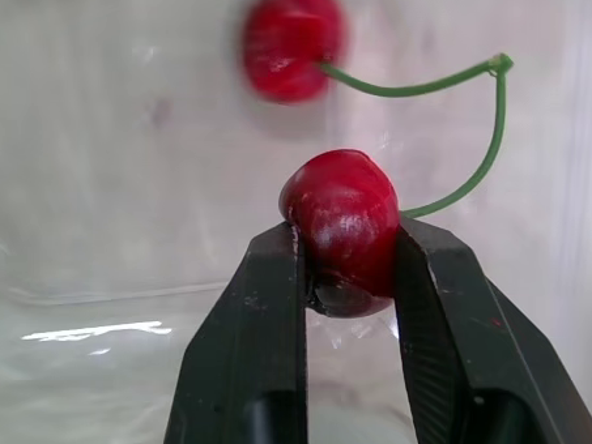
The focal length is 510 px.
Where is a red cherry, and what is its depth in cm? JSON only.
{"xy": [294, 25], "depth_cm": 13.9}
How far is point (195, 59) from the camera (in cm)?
14.0
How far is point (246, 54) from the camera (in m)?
0.14
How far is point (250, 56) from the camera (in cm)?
14.1
